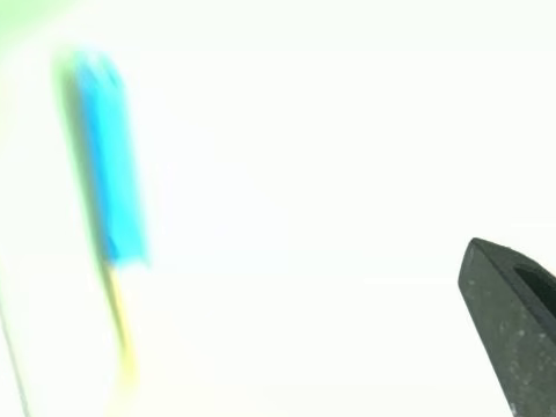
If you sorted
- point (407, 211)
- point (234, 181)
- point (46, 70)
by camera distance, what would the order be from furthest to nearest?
point (407, 211), point (234, 181), point (46, 70)

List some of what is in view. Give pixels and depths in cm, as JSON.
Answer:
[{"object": "spoon", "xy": [111, 178], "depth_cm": 26.5}]

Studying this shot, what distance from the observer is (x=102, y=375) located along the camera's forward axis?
28.1 centimetres

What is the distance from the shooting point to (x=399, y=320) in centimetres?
31.8

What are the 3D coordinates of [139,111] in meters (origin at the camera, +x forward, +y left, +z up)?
(0.285, 0.053, 0.037)

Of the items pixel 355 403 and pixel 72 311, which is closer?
pixel 72 311

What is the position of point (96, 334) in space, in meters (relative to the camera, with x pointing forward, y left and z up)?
(0.280, 0.070, -0.048)

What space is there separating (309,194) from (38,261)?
109 mm

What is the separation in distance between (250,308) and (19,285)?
9.1 cm

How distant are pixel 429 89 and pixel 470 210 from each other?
52 mm

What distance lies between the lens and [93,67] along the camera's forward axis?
0.859 feet

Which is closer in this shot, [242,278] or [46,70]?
[46,70]

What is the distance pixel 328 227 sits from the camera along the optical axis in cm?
30.8

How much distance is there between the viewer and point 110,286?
282 millimetres

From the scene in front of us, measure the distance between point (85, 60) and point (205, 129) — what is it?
5.2 cm

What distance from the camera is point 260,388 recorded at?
30.0cm

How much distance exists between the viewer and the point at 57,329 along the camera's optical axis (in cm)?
27.5

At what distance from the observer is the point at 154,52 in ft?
0.940
